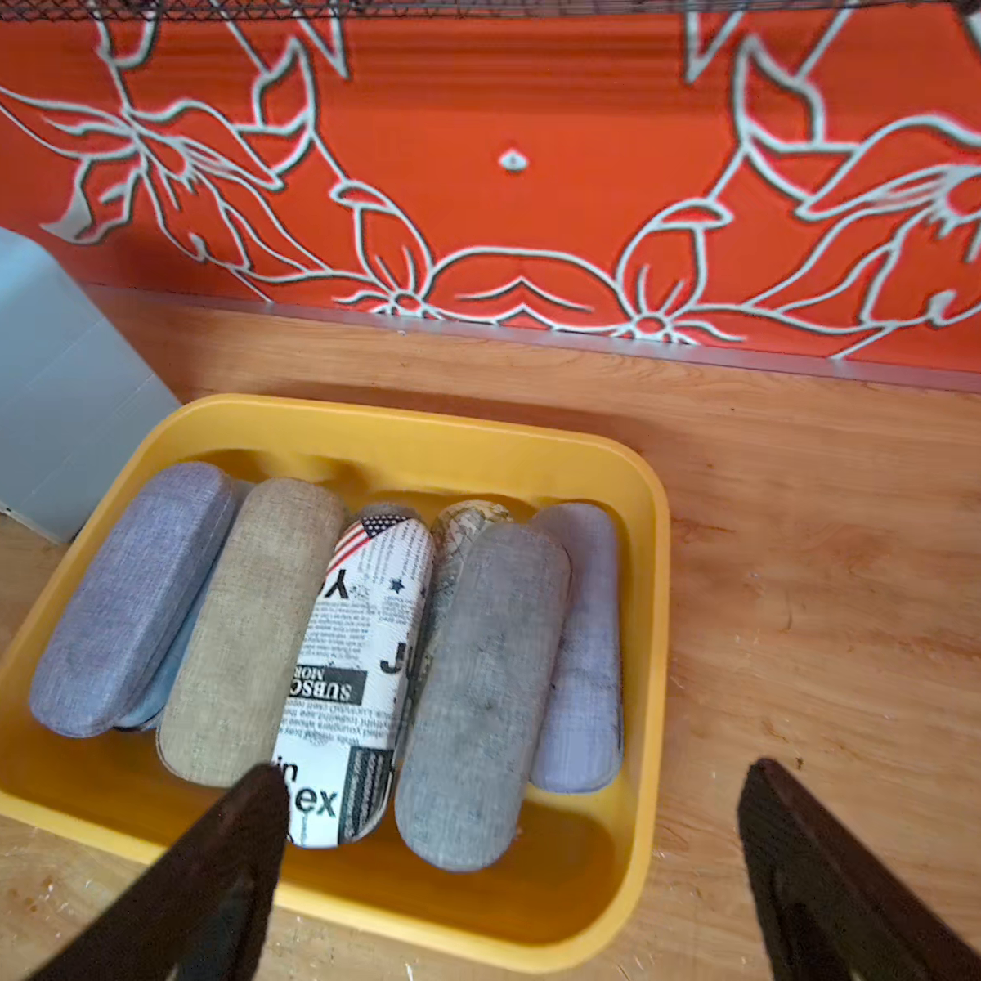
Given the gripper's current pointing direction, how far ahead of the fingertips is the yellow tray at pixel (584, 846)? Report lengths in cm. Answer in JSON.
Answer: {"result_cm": 12.3}
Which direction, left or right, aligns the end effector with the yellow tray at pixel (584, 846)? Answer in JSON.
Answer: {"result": "right"}
